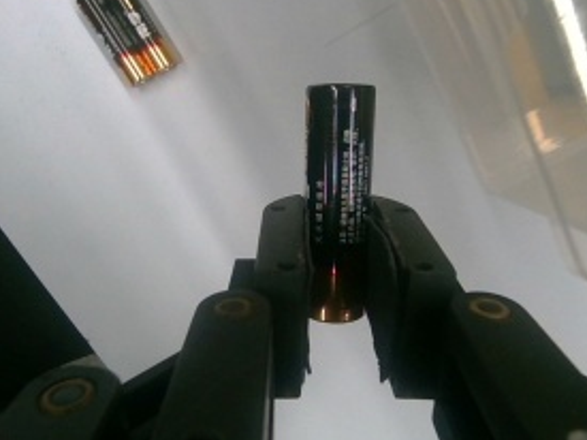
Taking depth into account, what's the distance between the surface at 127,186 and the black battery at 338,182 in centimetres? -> 20 centimetres.
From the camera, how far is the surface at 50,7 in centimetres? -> 24 centimetres.
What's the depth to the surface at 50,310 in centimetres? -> 33 centimetres.
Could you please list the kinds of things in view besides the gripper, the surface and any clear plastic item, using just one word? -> Batteries
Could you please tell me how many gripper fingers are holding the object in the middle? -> Two fingers
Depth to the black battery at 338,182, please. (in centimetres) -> 10 centimetres.
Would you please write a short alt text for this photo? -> A black robot gripper holds a black and copper battery above a pale surface.
